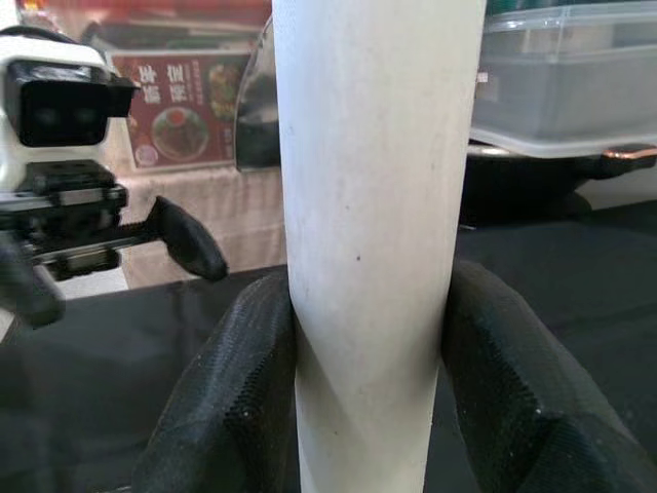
**Question:** Given 0.12 m, is the leg at x=370, y=205 nearer the camera than that? True or false?
**Answer:** True.

**Question:** So how far is the leg at x=370, y=205 from pixel x=342, y=229?
**Answer:** 0.006 m.

**Question:** dist pixel x=95, y=101 to pixel x=225, y=147?
**Answer:** 0.486 m.

